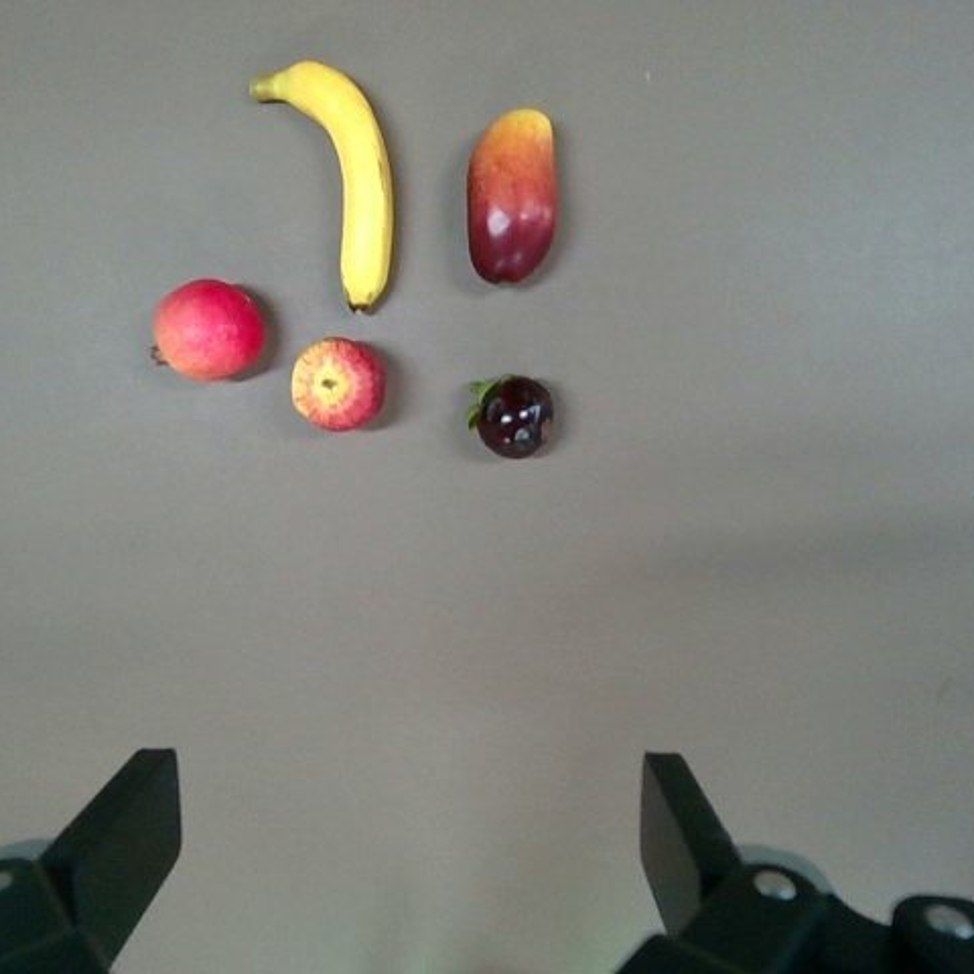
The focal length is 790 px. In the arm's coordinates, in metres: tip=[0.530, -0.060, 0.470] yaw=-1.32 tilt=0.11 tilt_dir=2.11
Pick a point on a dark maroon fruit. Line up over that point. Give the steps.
Dark maroon fruit: at (508, 414)
Going straight down, the gripper lands at: (506, 502)
Gap right in the picture ≈ 0.005 m
Gap up in the picture ≈ 0.071 m
Picture right, in the arm's axes = (cos(yaw), sin(yaw)) = (cos(-1.32), sin(-1.32)) = (0.248, -0.969)
Picture up, in the arm's axes = (-sin(yaw), cos(yaw)) = (0.969, 0.248)
Move = gap right · picture right + gap up · picture up = 0.005 · (0.248, -0.969) + 0.071 · (0.969, 0.248) = (0.070, 0.013) m
Target = tip + move = (0.530, -0.060) + (0.070, 0.013) = (0.600, -0.047) m
Length of the move = √(0.070² + 0.013²) = 0.071 m
Lined up before moving (within 0.02 m)? 0.071 ≥ 0.02, so no
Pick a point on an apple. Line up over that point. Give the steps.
Apple: at (337, 380)
Going straight down, the gripper lands at: (506, 502)
Gap right in the picture ≈ -0.118 m
Gap up in the picture ≈ 0.099 m
Picture right, in the arm's axes = (cos(yaw), sin(yaw)) = (cos(-1.32), sin(-1.32)) = (0.248, -0.969)
Picture up, in the arm's axes = (-sin(yaw), cos(yaw)) = (0.969, 0.248)
Move = gap right · picture right + gap up · picture up = -0.118 · (0.248, -0.969) + 0.099 · (0.969, 0.248) = (0.067, 0.139) m
Target = tip + move = (0.530, -0.060) + (0.067, 0.139) = (0.597, 0.079) m
Length of the move = √(0.067² + 0.139²) = 0.154 m
Lined up before moving (within 0.02 m)? 0.154 ≥ 0.02, so no
